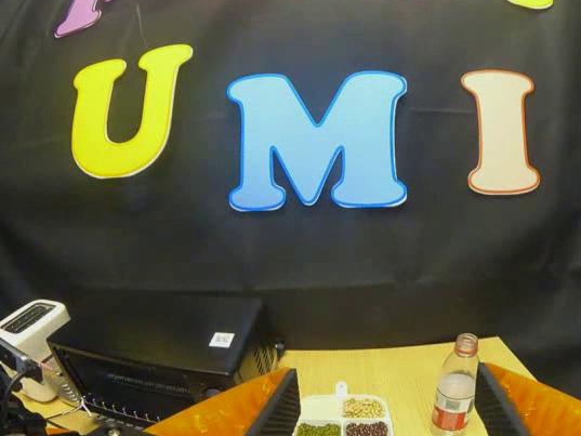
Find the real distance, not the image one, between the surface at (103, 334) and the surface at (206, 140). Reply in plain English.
In the real scene, the surface at (103, 334) and the surface at (206, 140) are separated by 44.0 cm, point to point.
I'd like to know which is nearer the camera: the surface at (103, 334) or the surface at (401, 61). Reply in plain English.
Between the surface at (103, 334) and the surface at (401, 61), the one more in the foreground is the surface at (103, 334).
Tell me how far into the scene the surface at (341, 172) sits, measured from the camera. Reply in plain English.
Looking through the camera, the surface at (341, 172) is about 63.8 cm away.
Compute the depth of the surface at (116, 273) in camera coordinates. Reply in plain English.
Looking through the camera, the surface at (116, 273) is about 72.5 cm away.
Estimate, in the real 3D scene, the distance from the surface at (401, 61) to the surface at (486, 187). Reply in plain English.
The direct distance between the surface at (401, 61) and the surface at (486, 187) works out to 33.8 cm.
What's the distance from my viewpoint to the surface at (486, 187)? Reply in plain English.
From the viewpoint of this photo, the surface at (486, 187) is 60.3 cm away.
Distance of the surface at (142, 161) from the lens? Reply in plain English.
The distance from the camera to the surface at (142, 161) is 67.5 cm.
